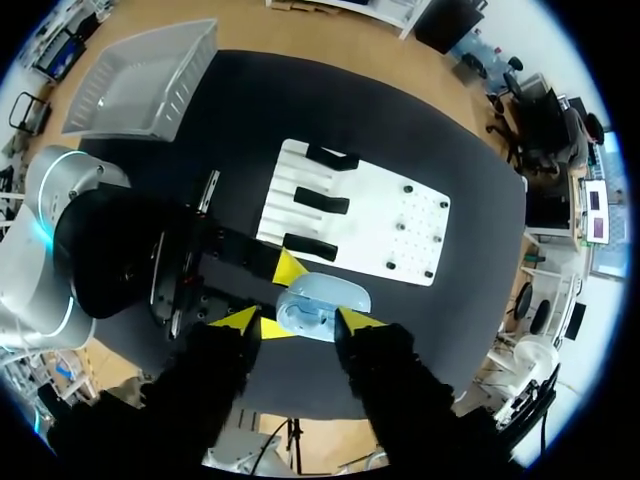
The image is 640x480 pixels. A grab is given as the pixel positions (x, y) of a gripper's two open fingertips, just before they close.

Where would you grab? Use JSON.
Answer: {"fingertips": [[325, 175], [332, 148]]}

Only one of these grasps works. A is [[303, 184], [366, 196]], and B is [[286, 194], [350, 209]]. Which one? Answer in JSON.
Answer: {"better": "B", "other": "slips"}

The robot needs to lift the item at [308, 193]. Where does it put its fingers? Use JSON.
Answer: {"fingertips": [[314, 217], [322, 187]]}

